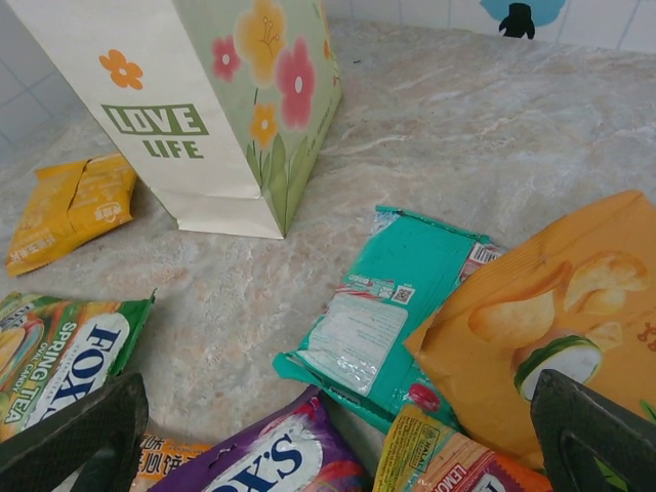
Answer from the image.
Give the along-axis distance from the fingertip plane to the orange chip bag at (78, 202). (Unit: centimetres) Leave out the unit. 29.0
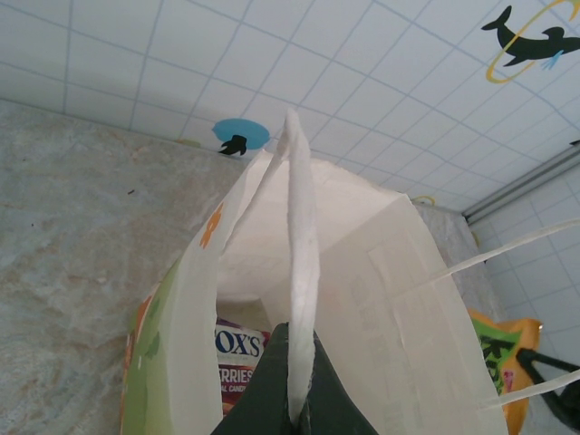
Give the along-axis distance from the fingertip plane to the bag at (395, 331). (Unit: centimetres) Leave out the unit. 11.4
